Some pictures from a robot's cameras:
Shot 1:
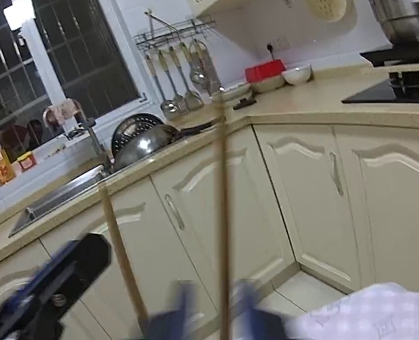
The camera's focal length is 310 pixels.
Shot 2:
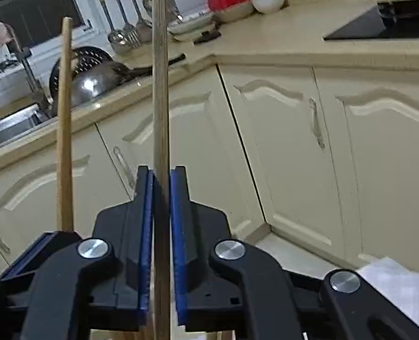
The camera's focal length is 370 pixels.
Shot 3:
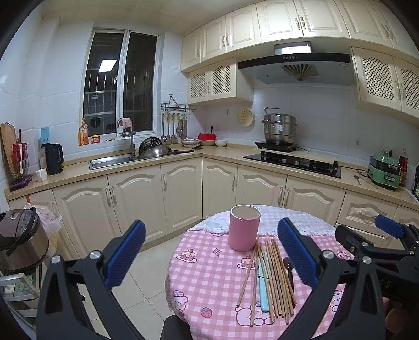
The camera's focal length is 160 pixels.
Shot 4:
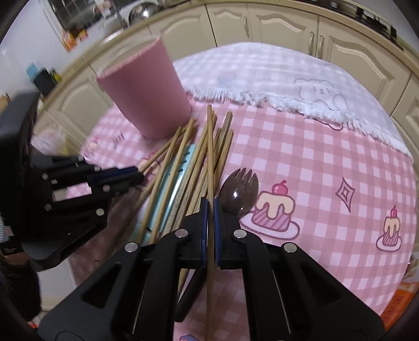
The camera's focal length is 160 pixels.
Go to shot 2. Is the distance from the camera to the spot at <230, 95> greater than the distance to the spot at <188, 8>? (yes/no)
No
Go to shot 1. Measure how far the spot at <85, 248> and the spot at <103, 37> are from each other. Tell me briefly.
Estimated: 166.3 cm.
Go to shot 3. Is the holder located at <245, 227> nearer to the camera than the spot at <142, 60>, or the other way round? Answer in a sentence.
The holder located at <245, 227> sits closer.
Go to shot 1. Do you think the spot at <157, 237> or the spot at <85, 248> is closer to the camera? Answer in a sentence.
The nearer one is the spot at <85, 248>.
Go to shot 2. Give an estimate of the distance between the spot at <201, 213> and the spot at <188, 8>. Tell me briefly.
roughly 173.3 cm
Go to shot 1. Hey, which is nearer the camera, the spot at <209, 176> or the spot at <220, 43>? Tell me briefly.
The spot at <209, 176>, by the look of it.
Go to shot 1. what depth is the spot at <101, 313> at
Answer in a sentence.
The camera is 99.5 cm from the spot at <101, 313>.
